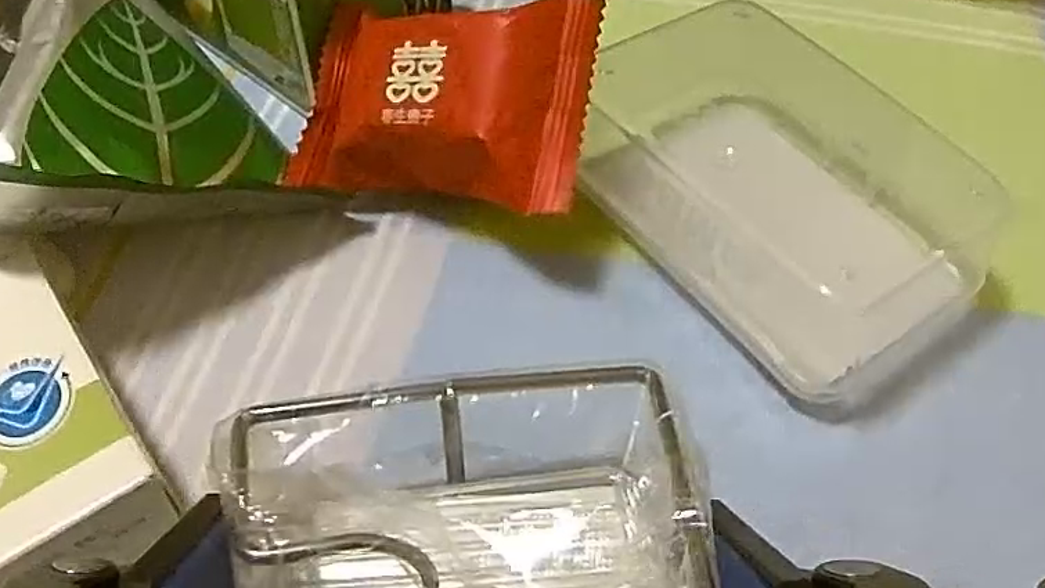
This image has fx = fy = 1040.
Determine whether the red candy wrapper is wider than 3 in. Answer yes or no.
=> No.
The foil-wrapped packet — depth? Give it in inches. No need to be exact. Just the number.
=> 8
What depth would a depth sensor at the camera report for the red candy wrapper? Give it in inches. No need to be exact. Just the number.
=> 8
Straight-line distance, the red candy wrapper seen at (x=476, y=98) to the foil-wrapped packet seen at (x=46, y=105)? Give it in inches. No need to be exact. Just the number.
=> 3
